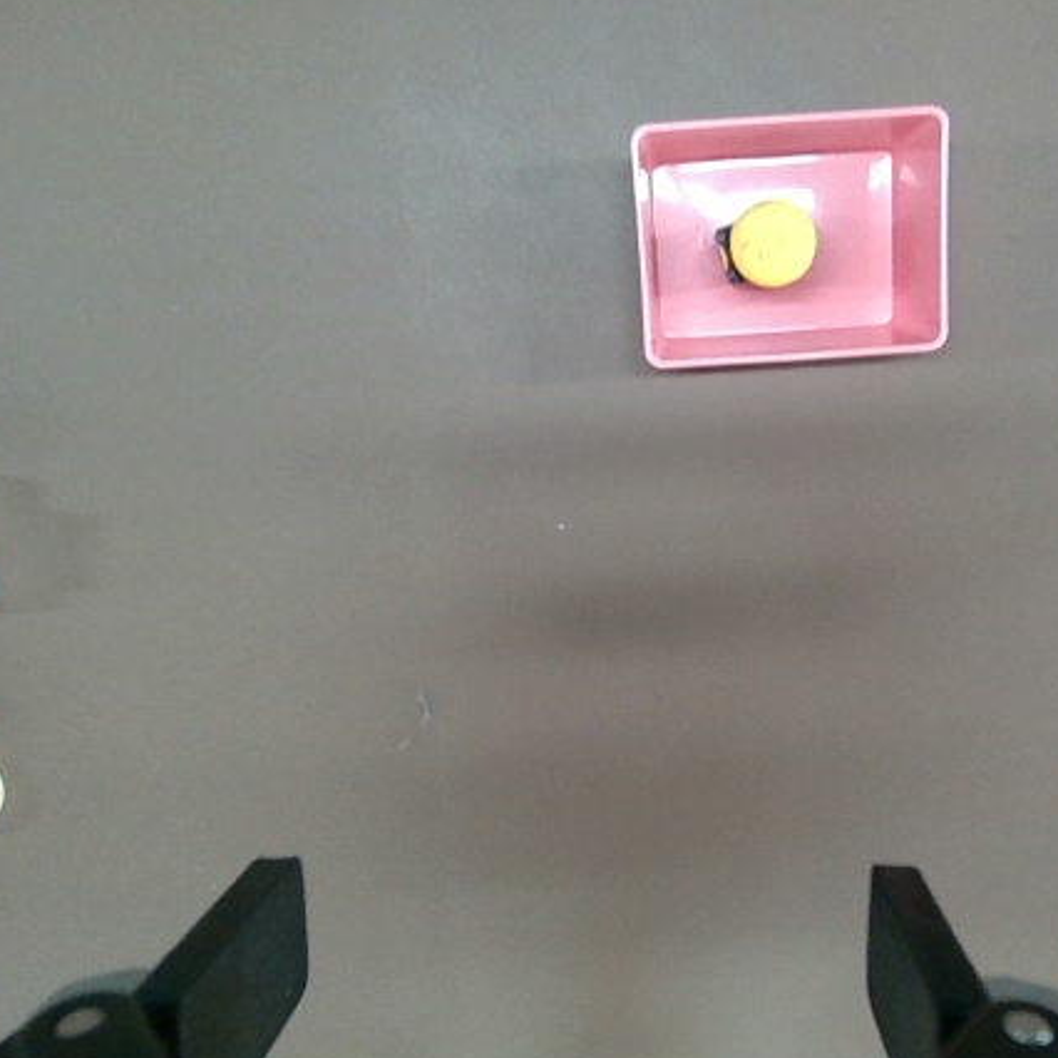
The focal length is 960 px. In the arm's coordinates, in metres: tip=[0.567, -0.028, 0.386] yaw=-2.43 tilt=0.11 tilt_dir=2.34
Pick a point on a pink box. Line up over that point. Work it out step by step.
Pink box: at (865, 170)
Where the gripper would land: (628, 490)
Offset right in the image ≈ 0.128 m
Offset up in the image ≈ 0.170 m
Image right, in the arm's axes = (cos(yaw), sin(yaw)) = (cos(-2.43), sin(-2.43)) = (-0.757, -0.653)
Image up, in the arm's axes = (-sin(yaw), cos(yaw)) = (0.653, -0.757)
Move = offset right * image right + offset up * image up = 0.128 * (-0.757, -0.653) + 0.170 * (0.653, -0.757) = (0.014, -0.212) m
Target = tip + move = (0.567, -0.028) + (0.014, -0.212) = (0.581, -0.240) m
Length of the move = sqrt(0.014^2 + (-0.212)^2) = 0.212 m
Already lined up (within 0.02 m)? 0.212 >= 0.02, so no
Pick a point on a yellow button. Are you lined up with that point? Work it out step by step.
Yellow button: at (771, 237)
Where the gripper would land: (628, 490)
Offset right in the image ≈ 0.068 m
Offset up in the image ≈ 0.130 m
Image right, in the arm's axes = (cos(yaw), sin(yaw)) = (cos(-2.43), sin(-2.43)) = (-0.757, -0.653)
Image up, in the arm's axes = (-sin(yaw), cos(yaw)) = (0.653, -0.757)
Move = offset right * image right + offset up * image up = 0.068 * (-0.757, -0.653) + 0.130 * (0.653, -0.757) = (0.033, -0.143) m
Target = tip + move = (0.567, -0.028) + (0.033, -0.143) = (0.600, -0.171) m
Length of the move = sqrt(0.033^2 + (-0.143)^2) = 0.147 m
Lined up (within 0.02 m)? 0.147 >= 0.02, so no
